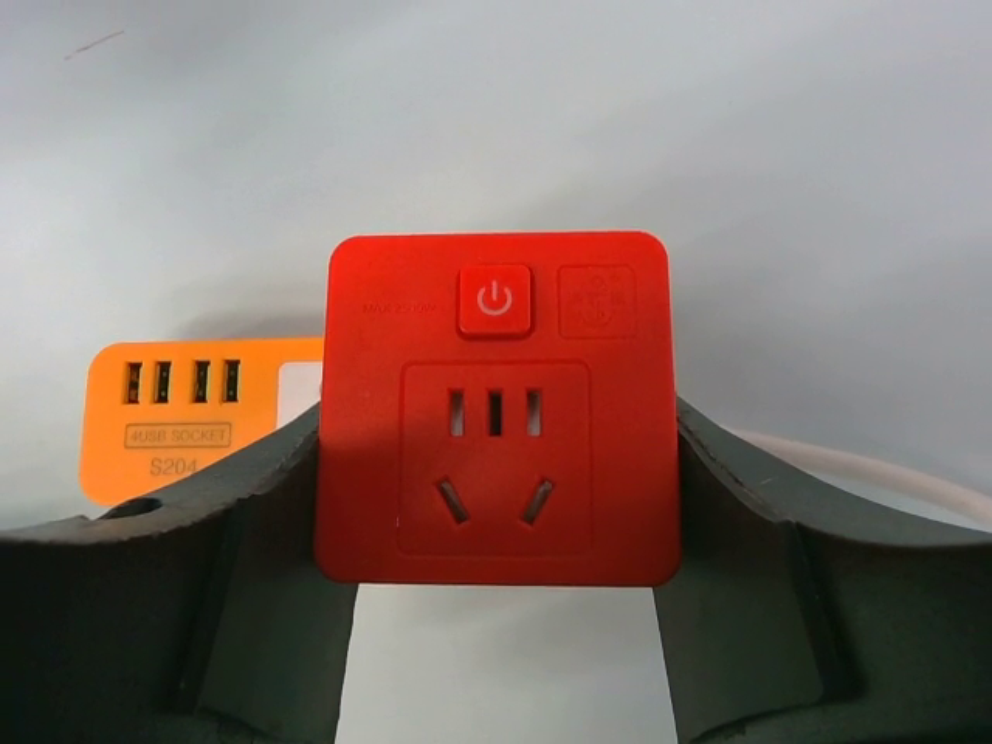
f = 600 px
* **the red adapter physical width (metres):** 0.064
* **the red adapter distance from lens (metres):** 0.106
